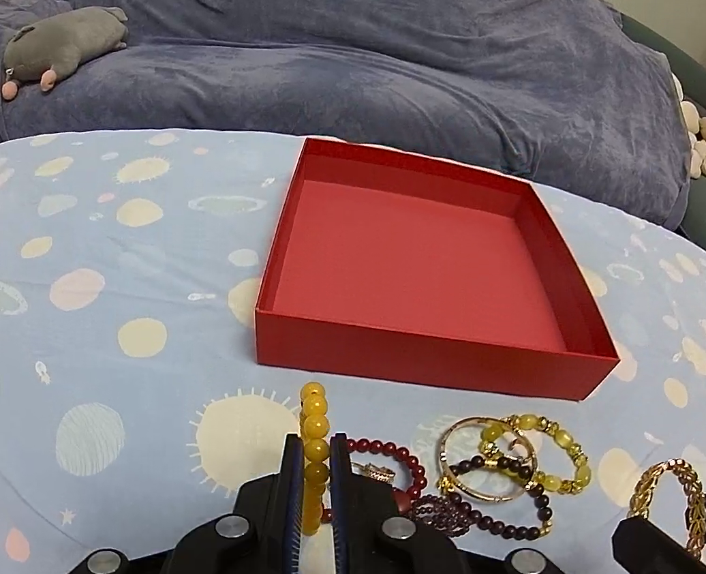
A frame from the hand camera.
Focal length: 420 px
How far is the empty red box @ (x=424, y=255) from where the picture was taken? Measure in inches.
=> 14.4 in or so.
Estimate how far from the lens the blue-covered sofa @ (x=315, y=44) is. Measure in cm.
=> I'd estimate 110.4 cm.
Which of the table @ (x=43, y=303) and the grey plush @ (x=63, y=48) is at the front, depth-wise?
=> That's the table.
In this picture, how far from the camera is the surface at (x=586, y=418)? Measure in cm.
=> About 26.6 cm.
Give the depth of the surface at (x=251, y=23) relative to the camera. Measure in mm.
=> It's about 1095 mm away.
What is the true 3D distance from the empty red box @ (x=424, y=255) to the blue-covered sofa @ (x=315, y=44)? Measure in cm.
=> approx 103.0 cm
